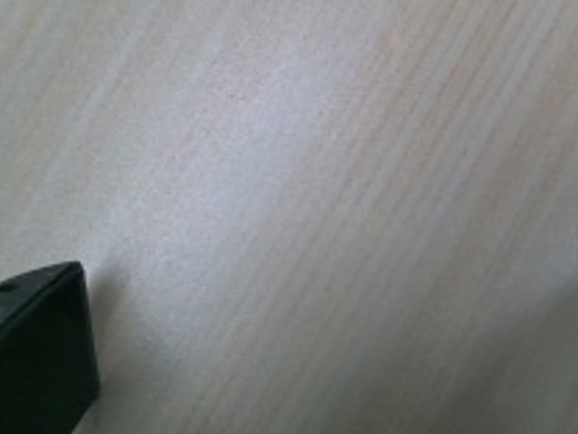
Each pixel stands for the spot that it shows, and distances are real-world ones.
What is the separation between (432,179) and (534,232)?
0.066 feet

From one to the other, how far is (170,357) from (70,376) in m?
0.021

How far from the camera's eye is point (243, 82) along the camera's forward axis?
107 millimetres

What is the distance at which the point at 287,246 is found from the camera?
4.02 inches

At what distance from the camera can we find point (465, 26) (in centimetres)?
10.9

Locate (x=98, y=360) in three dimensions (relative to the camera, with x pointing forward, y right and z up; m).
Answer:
(0.099, -0.031, -0.023)

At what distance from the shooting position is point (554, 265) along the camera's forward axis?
0.333 feet

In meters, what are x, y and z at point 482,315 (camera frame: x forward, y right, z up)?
(0.100, 0.033, -0.017)

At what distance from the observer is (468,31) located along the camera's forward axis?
0.109m

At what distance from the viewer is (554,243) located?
10.2 cm

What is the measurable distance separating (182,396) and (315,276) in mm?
29

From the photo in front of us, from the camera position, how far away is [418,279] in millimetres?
101

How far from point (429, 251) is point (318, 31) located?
0.044 metres

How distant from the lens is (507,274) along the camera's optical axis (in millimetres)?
101

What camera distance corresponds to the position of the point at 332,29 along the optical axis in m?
0.109

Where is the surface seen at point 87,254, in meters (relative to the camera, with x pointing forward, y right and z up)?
(0.102, -0.033, -0.006)

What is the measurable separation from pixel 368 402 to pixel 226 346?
25 mm

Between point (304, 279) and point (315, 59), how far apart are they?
3.9cm
